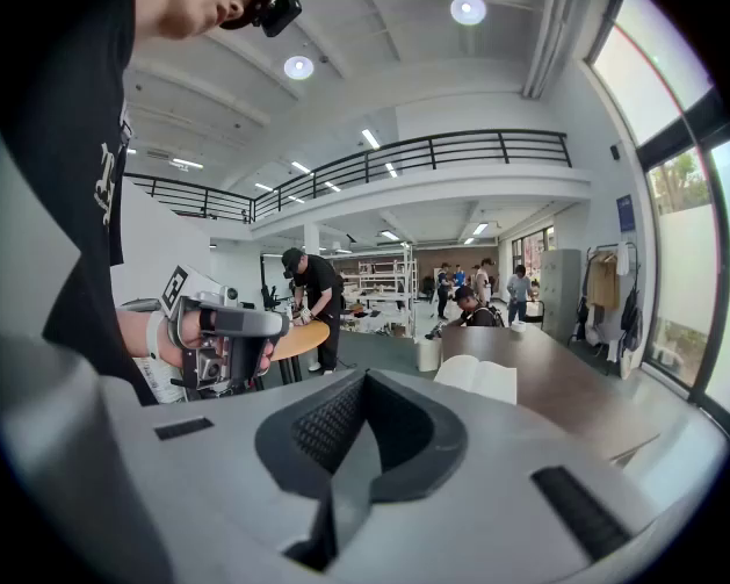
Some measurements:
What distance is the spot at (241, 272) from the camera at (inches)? Maybe 219.1 in.
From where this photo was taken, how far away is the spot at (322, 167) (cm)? 341.1 cm, roughly.
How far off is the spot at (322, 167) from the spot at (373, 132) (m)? 2.287 m or so.
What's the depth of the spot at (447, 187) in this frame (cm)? About 236.3 cm from the camera.
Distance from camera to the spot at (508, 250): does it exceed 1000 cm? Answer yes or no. no
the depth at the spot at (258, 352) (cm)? Roughly 18.8 cm.
